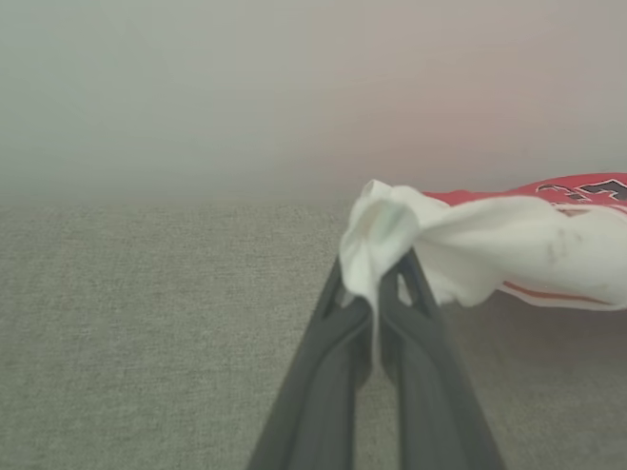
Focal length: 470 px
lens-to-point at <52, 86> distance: 39.7 cm
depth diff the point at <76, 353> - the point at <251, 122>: -20.8 cm
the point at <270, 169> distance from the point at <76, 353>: 26.4 cm
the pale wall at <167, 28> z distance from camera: 36.3 cm
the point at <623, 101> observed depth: 37.9 cm
